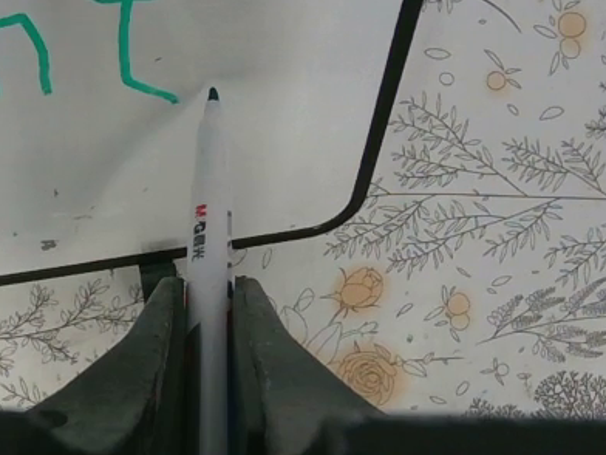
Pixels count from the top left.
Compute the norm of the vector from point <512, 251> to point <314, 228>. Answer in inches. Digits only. 3.9
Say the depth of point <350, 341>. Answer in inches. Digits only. 11.5
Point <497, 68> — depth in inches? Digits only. 11.7
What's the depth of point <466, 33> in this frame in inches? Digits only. 11.5
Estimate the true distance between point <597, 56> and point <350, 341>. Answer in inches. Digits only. 6.5
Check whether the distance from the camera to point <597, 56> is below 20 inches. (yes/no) Yes
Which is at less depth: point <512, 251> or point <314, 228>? point <314, 228>
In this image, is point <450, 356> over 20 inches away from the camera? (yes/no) No
